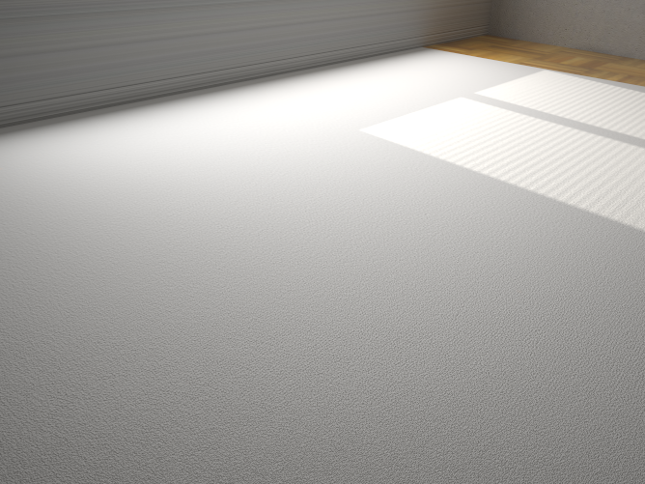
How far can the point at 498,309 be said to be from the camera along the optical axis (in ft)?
8.09

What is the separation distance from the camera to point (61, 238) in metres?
2.70

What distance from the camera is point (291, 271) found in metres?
2.60

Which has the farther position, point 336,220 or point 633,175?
point 633,175

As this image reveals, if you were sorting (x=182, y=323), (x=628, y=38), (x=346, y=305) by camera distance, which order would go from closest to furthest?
(x=182, y=323), (x=346, y=305), (x=628, y=38)

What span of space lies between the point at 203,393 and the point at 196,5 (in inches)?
122

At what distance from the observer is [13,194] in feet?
9.90

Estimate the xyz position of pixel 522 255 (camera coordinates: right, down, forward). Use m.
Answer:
(0.67, 0.04, 2.86)

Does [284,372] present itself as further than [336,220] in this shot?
No

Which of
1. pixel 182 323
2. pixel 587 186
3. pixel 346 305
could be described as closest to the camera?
pixel 182 323

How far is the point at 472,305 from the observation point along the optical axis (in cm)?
248

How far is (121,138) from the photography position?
148 inches

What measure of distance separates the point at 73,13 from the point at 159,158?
0.94 meters

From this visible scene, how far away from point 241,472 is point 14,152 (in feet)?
7.25

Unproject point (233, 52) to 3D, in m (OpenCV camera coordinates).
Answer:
(-0.53, -1.11, 4.94)

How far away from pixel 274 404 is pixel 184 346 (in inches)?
12.7

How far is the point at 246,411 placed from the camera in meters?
1.91

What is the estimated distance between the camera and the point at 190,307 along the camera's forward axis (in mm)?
2334

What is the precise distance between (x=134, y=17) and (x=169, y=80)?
0.44m

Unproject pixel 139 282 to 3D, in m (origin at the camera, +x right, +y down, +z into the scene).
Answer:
(-0.52, 0.11, 2.45)

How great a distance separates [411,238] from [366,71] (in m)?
3.01

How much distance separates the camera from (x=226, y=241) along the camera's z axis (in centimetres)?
278
